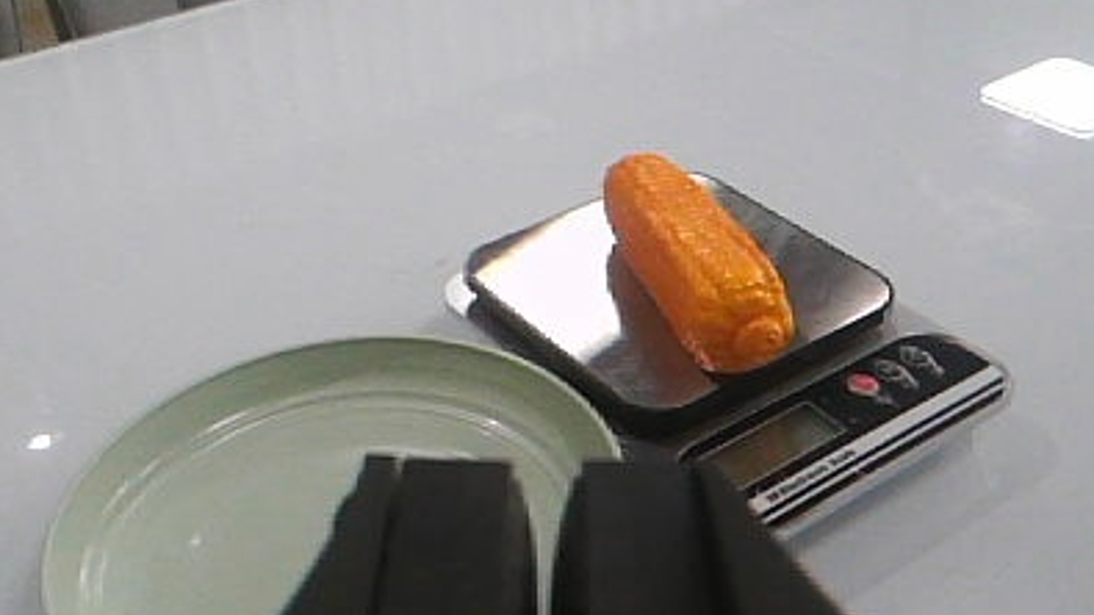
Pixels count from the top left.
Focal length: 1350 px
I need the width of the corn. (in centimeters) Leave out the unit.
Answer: 4.3
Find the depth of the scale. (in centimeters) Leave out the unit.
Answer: 51.4
